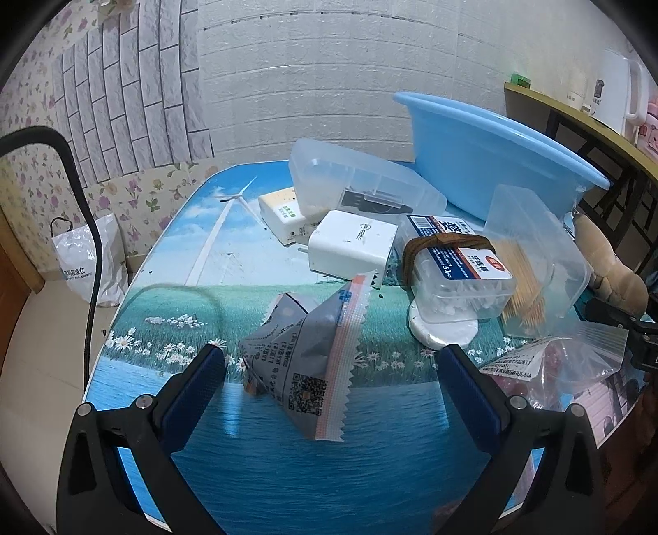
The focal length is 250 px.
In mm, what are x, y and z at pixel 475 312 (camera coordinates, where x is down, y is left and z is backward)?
(19, -73, -111)

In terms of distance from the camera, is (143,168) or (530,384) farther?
(143,168)

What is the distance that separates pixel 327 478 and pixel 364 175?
161 mm

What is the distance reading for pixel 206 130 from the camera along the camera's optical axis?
22.24 inches

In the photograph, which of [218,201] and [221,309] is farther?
[218,201]

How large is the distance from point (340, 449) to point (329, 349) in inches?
1.80

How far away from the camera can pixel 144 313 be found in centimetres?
13.0

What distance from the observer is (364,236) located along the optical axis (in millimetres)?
140

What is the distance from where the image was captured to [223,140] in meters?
0.60

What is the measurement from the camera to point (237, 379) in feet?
0.35

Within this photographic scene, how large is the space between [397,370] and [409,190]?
0.12m

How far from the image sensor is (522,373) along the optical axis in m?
0.07

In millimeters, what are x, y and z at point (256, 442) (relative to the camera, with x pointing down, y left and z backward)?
(70, 31, -86)

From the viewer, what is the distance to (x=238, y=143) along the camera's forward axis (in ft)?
2.00

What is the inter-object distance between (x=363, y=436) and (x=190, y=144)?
0.79 meters

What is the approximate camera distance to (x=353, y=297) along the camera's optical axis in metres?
0.09

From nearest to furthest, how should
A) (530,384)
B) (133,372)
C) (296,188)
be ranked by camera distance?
(530,384)
(133,372)
(296,188)
